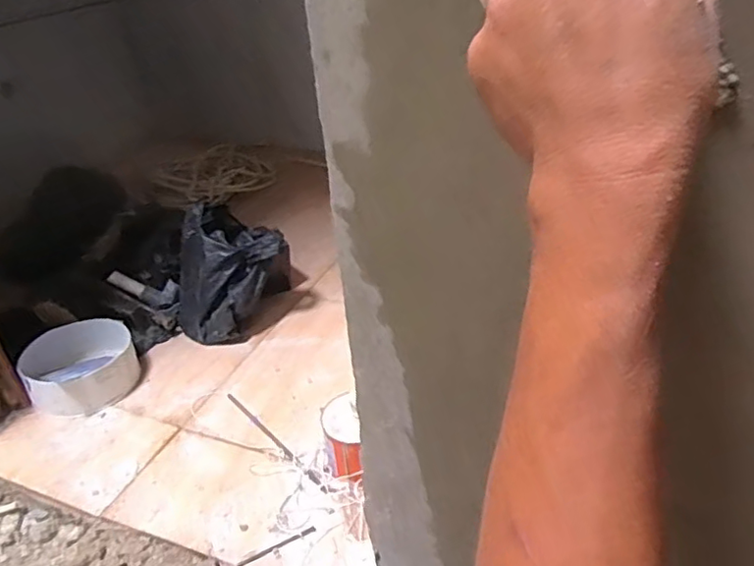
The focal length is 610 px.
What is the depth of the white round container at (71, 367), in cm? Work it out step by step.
Edges: (16, 369), (142, 369)
Actual size ≈ 21.3 cm
Apparent size = 142 − 16 = 126 px
Distance from the camera = focal length × actual size / apparent size = 610 × 21.3 / 126 = 103.1 cm
